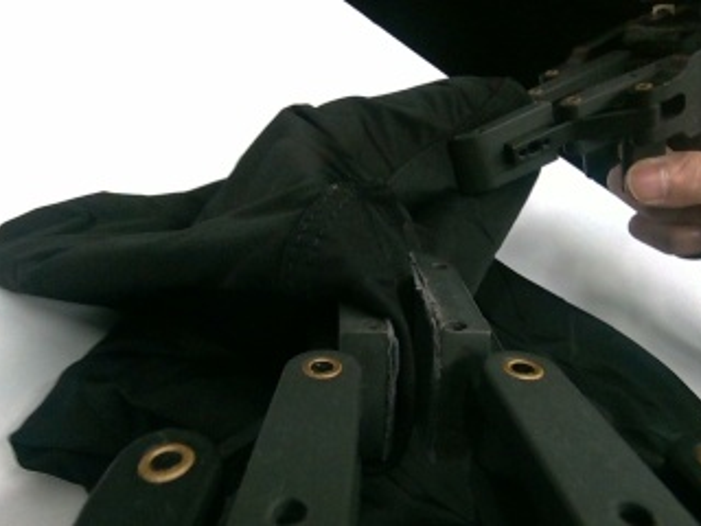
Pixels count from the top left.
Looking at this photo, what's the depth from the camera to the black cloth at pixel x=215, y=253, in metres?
Maybe 0.108 metres.
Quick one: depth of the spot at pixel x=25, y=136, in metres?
Around 0.190 metres.
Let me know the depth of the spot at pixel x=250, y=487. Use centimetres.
The spot at pixel x=250, y=487 sits about 5.0 centimetres away.
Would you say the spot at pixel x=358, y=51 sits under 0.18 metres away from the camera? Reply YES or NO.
NO
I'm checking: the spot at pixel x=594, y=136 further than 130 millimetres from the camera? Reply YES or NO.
YES
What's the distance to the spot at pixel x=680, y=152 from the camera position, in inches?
I'd estimate 7.6 inches.
